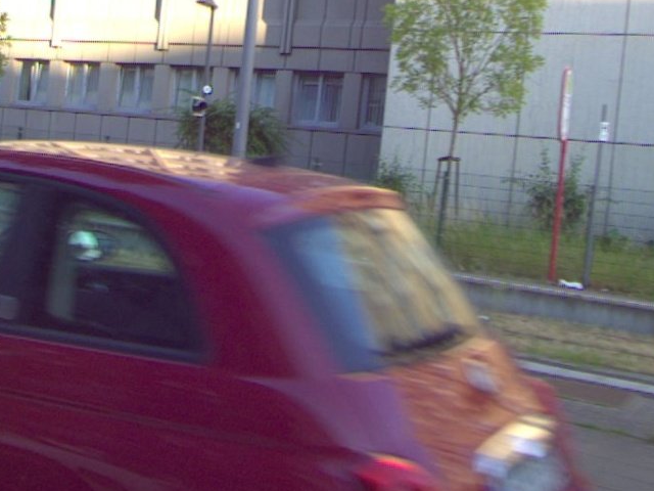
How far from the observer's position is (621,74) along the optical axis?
23025mm

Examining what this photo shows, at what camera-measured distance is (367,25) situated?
2853cm

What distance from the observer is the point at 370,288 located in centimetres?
261

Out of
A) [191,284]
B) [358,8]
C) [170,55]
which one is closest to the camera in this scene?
[191,284]

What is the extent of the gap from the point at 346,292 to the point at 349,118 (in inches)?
1046

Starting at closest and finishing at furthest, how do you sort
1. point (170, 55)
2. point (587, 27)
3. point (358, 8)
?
point (587, 27), point (358, 8), point (170, 55)

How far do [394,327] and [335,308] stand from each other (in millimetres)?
211

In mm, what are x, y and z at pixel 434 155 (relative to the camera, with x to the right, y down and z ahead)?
(2527, -2096, 24811)

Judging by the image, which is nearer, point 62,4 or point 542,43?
point 542,43

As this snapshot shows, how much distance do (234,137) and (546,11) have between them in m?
8.75

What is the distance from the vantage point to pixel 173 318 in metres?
3.13

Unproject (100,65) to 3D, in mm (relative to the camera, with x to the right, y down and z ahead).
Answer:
(-7613, -5776, 32855)

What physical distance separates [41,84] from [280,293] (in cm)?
3384

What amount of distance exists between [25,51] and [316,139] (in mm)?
11629

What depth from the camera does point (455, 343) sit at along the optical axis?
257 cm

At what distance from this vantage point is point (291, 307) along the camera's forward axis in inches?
89.6

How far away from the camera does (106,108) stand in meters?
32.4

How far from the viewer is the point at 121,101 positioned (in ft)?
107

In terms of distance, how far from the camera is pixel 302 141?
29383 mm

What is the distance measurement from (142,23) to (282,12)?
5007 millimetres

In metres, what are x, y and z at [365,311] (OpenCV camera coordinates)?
(0.09, 0.15, 2.50)

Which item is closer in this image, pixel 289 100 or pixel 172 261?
pixel 172 261
